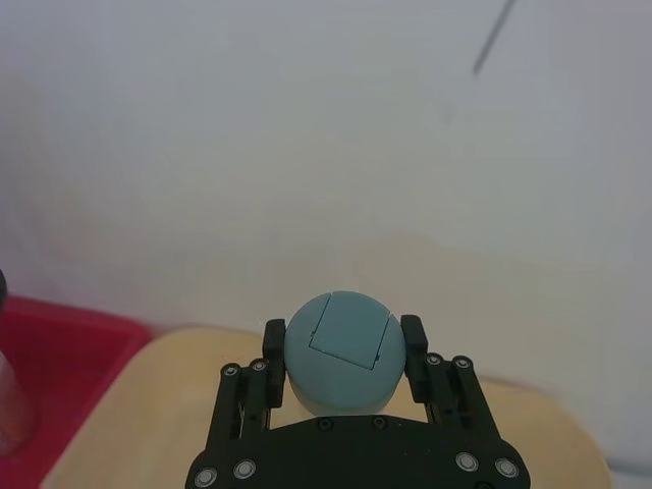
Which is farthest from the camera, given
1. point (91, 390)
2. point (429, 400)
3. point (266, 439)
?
point (91, 390)

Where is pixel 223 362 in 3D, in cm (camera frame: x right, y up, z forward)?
(-9.1, -10.3, 34.9)

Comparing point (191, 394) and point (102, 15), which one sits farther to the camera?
point (191, 394)

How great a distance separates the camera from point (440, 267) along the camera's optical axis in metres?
0.275

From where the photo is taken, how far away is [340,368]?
0.492ft

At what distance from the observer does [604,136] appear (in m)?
0.204

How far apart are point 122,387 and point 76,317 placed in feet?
0.285

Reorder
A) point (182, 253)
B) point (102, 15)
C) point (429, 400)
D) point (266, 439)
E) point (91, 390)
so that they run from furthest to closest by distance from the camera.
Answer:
point (91, 390) → point (182, 253) → point (102, 15) → point (429, 400) → point (266, 439)

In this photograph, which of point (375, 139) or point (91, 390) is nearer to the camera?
point (375, 139)

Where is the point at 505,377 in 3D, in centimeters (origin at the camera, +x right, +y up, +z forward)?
(14.6, -10.9, 32.7)

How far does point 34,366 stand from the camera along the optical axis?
36.0 cm

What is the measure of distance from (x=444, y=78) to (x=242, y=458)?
190mm

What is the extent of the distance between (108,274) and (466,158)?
0.288m

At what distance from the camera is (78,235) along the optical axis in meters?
0.309

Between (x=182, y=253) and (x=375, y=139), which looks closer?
(x=375, y=139)

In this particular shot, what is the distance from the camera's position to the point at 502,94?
20.1cm

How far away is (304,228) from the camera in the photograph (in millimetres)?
274

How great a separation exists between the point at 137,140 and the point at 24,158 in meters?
0.091

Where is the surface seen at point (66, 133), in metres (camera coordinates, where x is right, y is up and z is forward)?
(-0.170, 0.072, 0.259)

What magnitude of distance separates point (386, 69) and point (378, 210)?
8.5cm

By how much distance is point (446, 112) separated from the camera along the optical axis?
0.697 ft

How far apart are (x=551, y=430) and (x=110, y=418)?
13.26 inches

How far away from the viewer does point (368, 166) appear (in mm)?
238
